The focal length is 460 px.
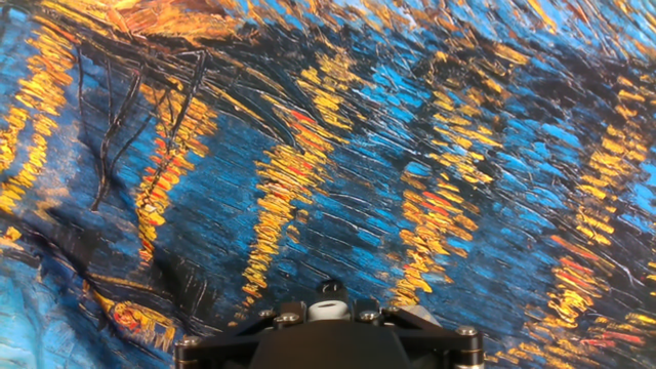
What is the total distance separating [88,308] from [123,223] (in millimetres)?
86

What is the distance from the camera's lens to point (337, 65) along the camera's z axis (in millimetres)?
458

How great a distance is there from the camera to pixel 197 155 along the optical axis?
45.5 cm

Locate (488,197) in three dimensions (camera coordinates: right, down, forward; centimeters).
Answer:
(15.1, 0.6, 44.9)

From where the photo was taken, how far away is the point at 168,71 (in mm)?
458

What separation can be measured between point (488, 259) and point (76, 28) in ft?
1.521

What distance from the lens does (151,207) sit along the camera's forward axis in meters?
0.447

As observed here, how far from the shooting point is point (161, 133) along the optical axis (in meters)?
0.456

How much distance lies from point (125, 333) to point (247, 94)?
258mm

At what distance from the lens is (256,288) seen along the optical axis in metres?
0.446

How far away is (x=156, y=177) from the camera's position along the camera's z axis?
1.481ft

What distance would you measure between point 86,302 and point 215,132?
0.669 feet

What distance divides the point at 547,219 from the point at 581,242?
0.124ft

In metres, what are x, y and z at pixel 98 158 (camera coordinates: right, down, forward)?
(-0.227, -0.031, 0.452)

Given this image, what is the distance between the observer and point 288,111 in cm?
45.6

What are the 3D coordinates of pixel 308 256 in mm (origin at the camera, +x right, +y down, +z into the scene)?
(-24, 64, 449)

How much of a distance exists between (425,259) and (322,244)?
101mm

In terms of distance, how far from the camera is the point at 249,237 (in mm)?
451
